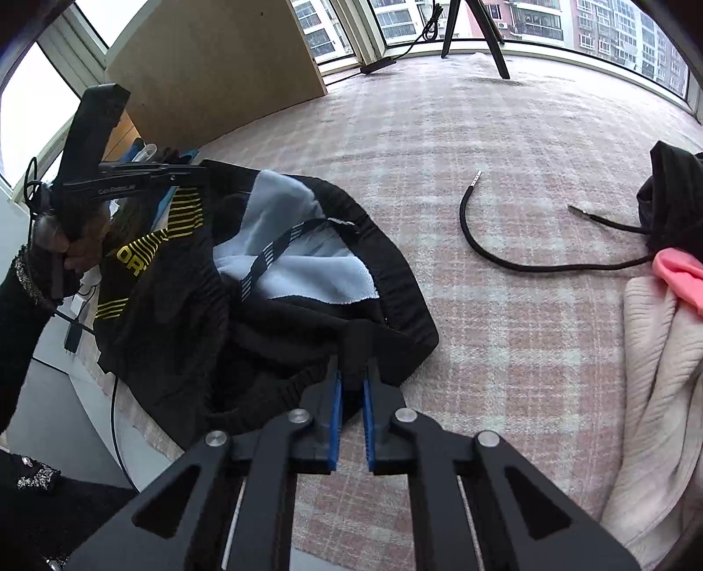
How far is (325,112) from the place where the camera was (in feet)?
1.111

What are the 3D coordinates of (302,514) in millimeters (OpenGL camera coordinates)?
(-29, -135, -123)

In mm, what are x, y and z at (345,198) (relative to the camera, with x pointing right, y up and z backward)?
(-4, 72, -197)

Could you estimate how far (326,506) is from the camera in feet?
0.402

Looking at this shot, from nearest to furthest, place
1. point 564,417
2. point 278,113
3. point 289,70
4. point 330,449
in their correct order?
point 330,449 < point 564,417 < point 289,70 < point 278,113

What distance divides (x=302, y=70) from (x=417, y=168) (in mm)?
333

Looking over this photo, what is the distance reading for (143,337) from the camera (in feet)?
0.720

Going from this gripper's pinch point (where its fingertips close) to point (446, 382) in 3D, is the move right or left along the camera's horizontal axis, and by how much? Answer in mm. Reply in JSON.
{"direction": "right", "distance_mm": 51}

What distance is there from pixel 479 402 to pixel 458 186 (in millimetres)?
158

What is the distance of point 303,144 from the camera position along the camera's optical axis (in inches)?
12.10

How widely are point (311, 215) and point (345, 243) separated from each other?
0.035 metres

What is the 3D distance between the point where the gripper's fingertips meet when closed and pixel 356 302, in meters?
0.041

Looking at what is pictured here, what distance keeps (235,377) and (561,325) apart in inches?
8.41

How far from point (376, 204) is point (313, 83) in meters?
0.338

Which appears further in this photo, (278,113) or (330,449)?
(278,113)

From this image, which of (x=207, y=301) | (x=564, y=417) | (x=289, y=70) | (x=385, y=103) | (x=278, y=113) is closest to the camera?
(x=564, y=417)

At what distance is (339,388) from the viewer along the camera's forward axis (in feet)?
0.325

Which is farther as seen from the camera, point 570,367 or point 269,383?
point 269,383

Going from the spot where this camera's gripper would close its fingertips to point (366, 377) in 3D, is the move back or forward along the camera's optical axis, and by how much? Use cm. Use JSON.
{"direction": "back", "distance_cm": 2.4}

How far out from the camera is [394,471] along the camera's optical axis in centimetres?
6.6

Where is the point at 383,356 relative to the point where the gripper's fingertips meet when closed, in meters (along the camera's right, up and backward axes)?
(0.016, 0.004, -0.007)

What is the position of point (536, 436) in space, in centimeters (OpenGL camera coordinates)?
(9.8, -7.5, -10.3)

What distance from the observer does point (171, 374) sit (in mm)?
198

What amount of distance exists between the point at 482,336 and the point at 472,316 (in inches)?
0.53

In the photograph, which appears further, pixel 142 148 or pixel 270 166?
pixel 142 148

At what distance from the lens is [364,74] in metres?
0.381

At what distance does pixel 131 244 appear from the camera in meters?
0.275
